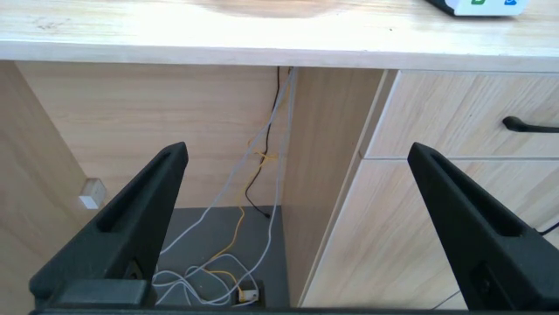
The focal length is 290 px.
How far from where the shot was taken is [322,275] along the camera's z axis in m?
0.653

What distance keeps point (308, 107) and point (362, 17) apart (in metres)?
0.390

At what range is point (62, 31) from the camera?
0.231 meters

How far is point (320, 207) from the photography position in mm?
571

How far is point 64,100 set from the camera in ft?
2.707

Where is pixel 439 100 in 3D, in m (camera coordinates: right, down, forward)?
(0.163, -0.065, 0.287)

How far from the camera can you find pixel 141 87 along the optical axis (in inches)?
32.01

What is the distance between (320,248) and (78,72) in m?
0.780

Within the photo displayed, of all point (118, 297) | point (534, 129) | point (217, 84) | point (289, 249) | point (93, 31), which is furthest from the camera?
point (289, 249)

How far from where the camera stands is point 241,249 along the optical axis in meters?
1.132

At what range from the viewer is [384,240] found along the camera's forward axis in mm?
553

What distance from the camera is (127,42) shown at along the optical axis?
0.732 ft

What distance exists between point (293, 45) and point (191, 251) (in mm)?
1044

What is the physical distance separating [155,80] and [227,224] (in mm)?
633

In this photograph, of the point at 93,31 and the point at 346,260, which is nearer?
the point at 93,31

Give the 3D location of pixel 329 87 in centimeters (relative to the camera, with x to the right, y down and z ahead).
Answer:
(9.1, -13.6, 50.3)

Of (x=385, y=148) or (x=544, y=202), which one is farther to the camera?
(x=544, y=202)

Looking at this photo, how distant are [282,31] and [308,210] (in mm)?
498

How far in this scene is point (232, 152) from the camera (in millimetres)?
1019

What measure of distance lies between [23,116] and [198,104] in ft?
1.504

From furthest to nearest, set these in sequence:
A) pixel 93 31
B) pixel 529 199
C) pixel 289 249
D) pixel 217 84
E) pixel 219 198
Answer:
pixel 219 198, pixel 289 249, pixel 217 84, pixel 529 199, pixel 93 31

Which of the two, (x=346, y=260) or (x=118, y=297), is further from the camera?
(x=346, y=260)

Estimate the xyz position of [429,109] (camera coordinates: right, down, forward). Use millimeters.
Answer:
(157, -57, 296)
